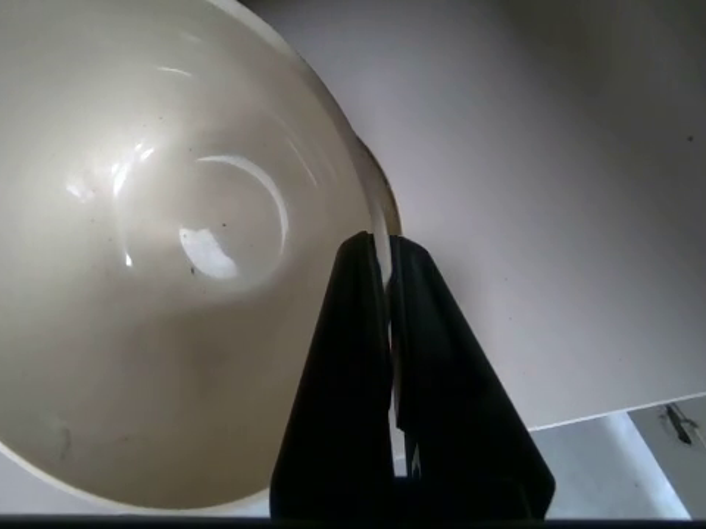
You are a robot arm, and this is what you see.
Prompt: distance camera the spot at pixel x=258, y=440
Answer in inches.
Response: It's 6.1in away.

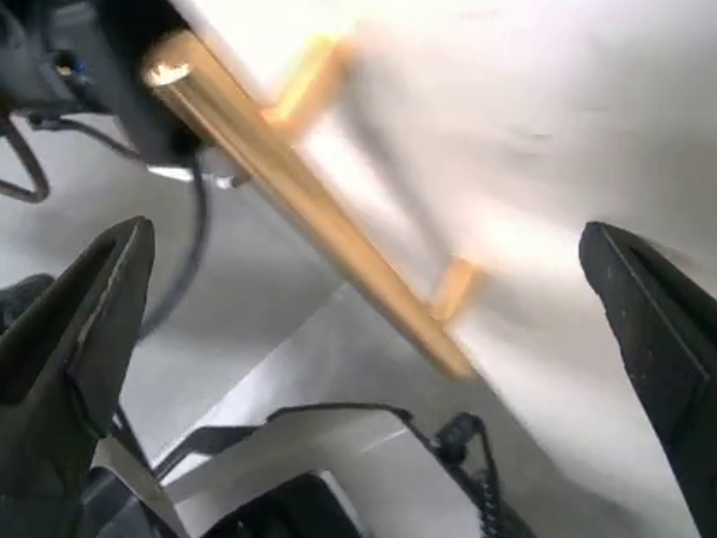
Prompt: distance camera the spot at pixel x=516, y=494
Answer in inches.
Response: It's 27.8in away.

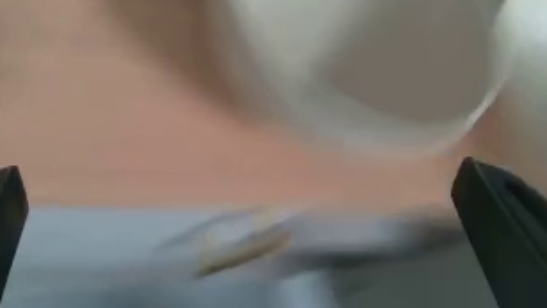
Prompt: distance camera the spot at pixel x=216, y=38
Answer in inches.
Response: It's 10.6in away.

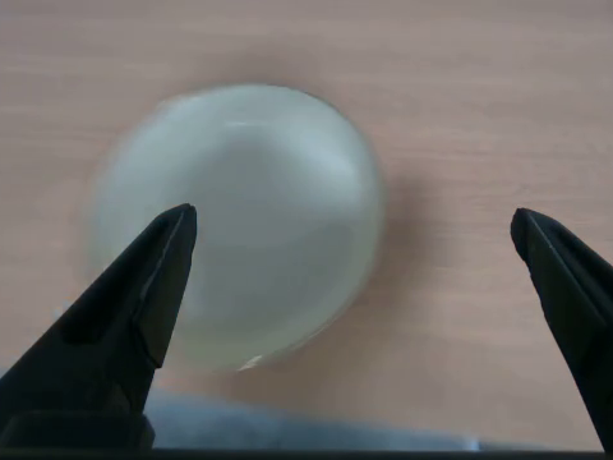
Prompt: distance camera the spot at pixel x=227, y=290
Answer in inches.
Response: It's 8.6in away.

